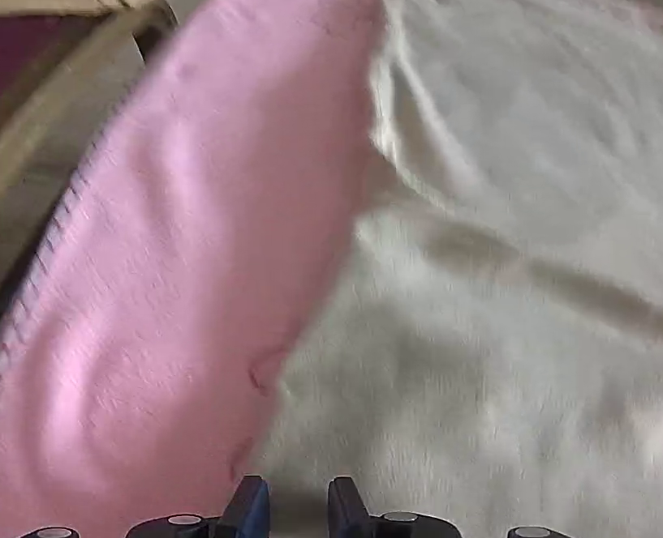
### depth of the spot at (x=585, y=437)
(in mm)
Around 183 millimeters.

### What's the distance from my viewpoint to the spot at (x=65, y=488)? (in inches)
Roughly 6.2 inches.

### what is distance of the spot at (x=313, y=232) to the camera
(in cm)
23.2 centimeters.

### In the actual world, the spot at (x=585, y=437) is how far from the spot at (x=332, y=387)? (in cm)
My estimate is 8.7 centimeters.

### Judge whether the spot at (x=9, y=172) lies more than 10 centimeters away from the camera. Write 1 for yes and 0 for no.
1

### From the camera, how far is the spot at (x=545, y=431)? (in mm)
It's roughly 182 millimeters from the lens.

